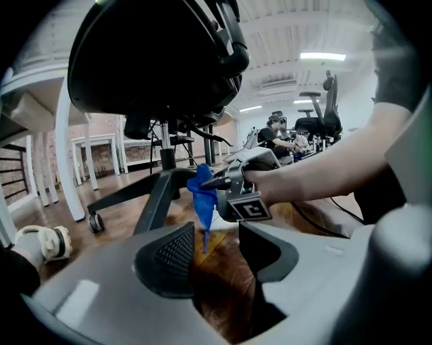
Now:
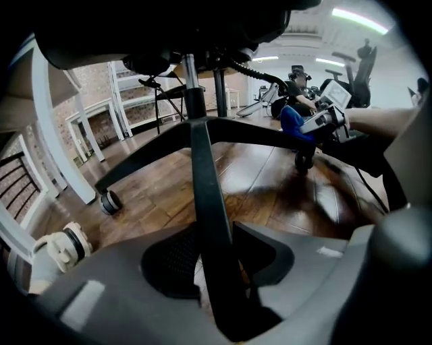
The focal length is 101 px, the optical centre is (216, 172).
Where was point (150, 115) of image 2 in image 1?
[147, 156]
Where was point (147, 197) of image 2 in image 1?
[126, 226]
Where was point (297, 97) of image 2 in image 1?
[273, 141]
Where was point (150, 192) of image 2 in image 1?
[128, 222]
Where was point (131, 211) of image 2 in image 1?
[111, 234]
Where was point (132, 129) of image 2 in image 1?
[128, 166]
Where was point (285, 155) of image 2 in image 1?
hidden
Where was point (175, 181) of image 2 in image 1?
hidden
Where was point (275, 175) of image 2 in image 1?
hidden
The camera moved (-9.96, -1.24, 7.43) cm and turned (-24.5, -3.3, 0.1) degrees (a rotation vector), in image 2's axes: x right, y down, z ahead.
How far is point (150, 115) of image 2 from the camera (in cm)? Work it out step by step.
Match in image 1: (147, 156)
Lens distortion: too large to triangulate
Depth ~ 201.5 cm
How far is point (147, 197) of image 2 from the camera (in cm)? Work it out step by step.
Match in image 1: (126, 226)
Lens distortion: too large to triangulate
Depth ~ 26.0 cm
